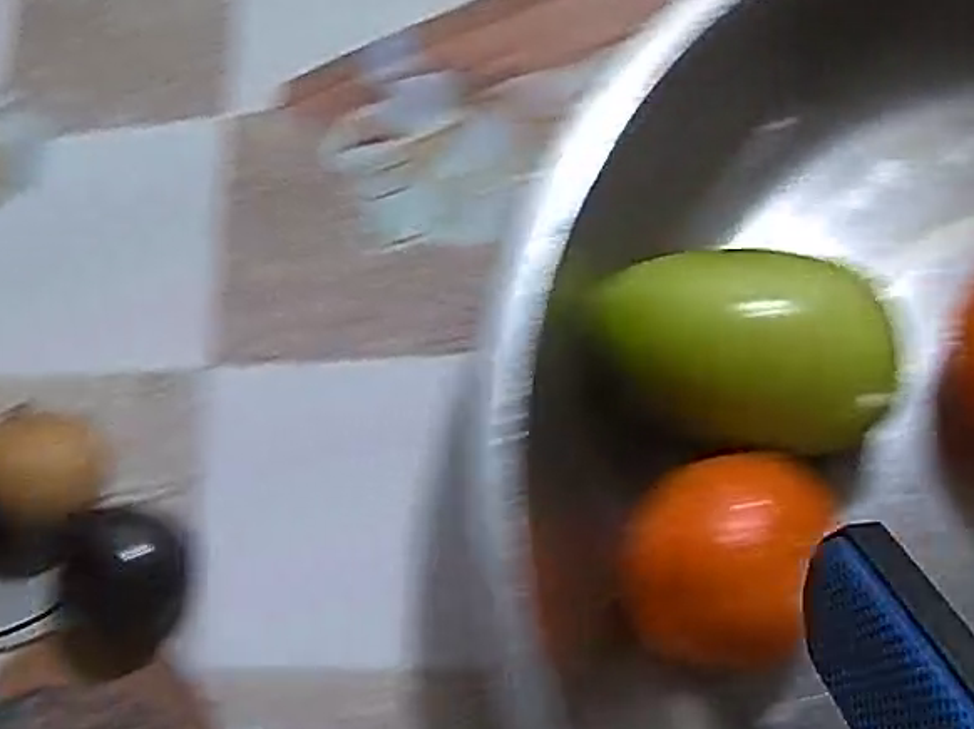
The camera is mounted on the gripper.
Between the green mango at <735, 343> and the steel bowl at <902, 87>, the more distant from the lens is the steel bowl.
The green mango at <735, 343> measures 3 centimetres across.
